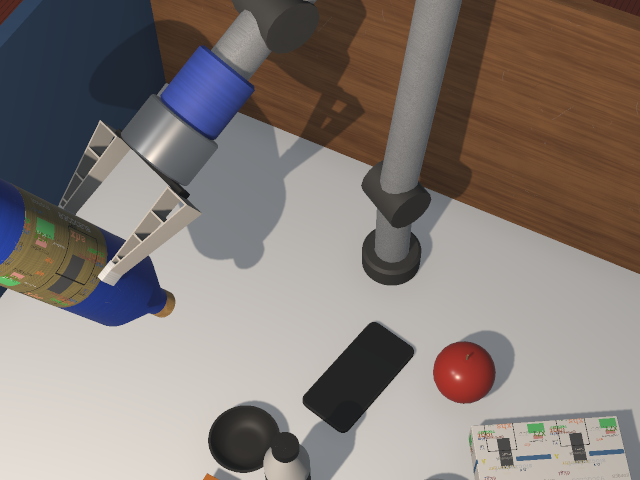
Operator: How far away from the viewer does the phone seen at <358, 377> sit (meters)? Return JSON.
Robot: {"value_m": 1.4}
Operator: Quick check: how far is the bottle seen at <71, 263> from the spot at pixel <604, 451> (meters)? Return JSON.
Robot: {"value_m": 0.7}
Operator: Is distance camera to the bottle seen at <71, 263> smaller than 0.43 m? Return JSON.
Robot: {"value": false}
Operator: The bowl seen at <242, 438> is it farther from camera than the spot at pixel <302, 142>? Return JSON.
Robot: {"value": false}
Operator: Report the point-to-point distance between the spot at pixel <606, 267> and the spot at pixel <248, 454>. In meters, please. Return JSON.
Robot: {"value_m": 0.5}
Operator: Which is the closer of the two, the spot at pixel <484, 457> or the spot at pixel <138, 213>? Return JSON.
Robot: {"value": "spot at pixel <484, 457>"}
Operator: How far from the camera would you say the spot at pixel <248, 454> is (meters)? Return JSON.
Robot: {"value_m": 1.4}
